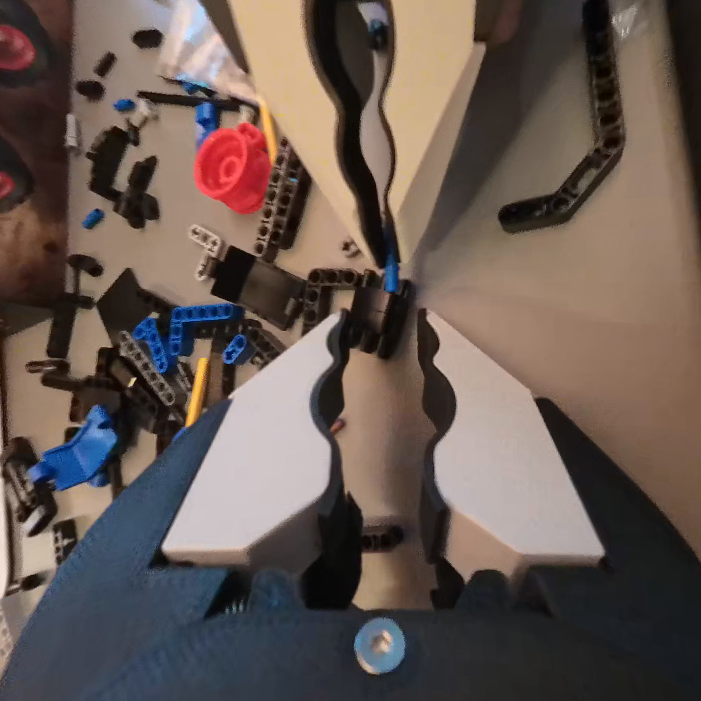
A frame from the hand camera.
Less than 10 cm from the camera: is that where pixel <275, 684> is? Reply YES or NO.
YES
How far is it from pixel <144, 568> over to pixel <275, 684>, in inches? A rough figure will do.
1
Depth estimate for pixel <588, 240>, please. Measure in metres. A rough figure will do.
0.13
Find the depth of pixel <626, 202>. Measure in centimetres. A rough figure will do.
12
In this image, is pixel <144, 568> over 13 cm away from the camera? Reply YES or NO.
NO
